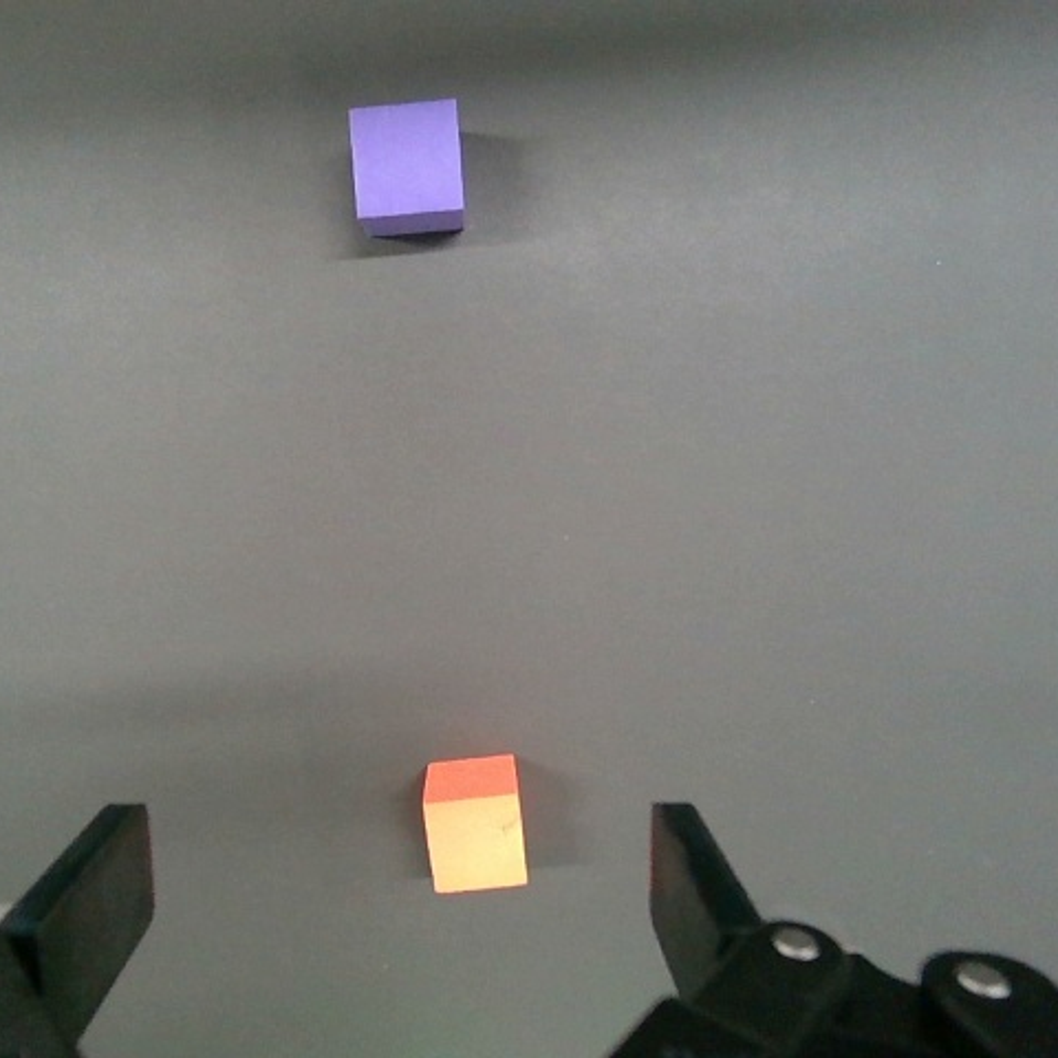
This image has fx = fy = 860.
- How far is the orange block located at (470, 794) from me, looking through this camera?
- approx. 55.0 centimetres
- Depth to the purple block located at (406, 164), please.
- approx. 48.3 centimetres
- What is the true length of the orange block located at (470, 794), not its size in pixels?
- approx. 8.5 centimetres
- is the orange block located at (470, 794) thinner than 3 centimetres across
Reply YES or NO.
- NO
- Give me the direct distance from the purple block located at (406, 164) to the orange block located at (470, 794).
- approx. 38.7 centimetres
